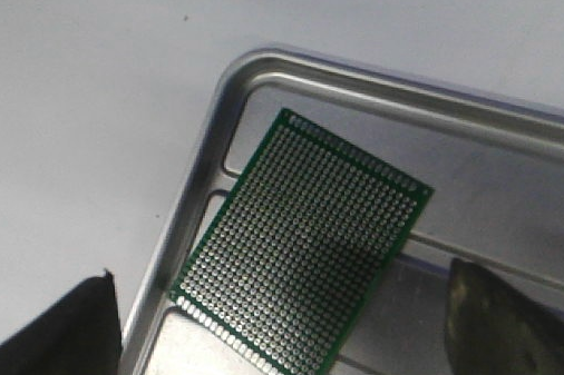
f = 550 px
**How far must the jaws travel forward to reach the level of the tray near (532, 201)? Use cm. Roughly is fine. Just the number.**
6

**Is the tray located at the right of the gripper, in this picture? True or false?**
true

